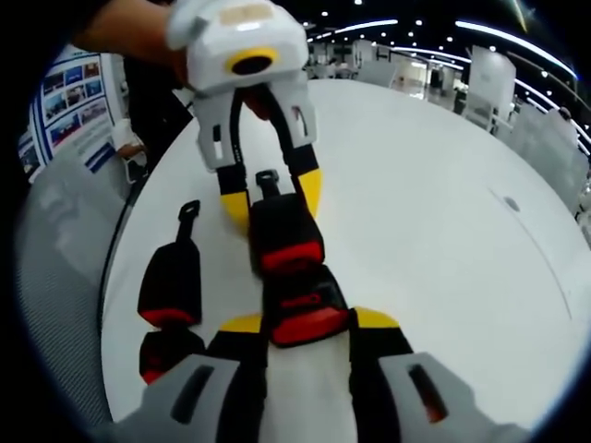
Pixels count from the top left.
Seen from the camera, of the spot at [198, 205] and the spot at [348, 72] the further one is the spot at [348, 72].
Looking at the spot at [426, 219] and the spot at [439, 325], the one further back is the spot at [426, 219].
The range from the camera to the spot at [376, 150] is 287 mm.
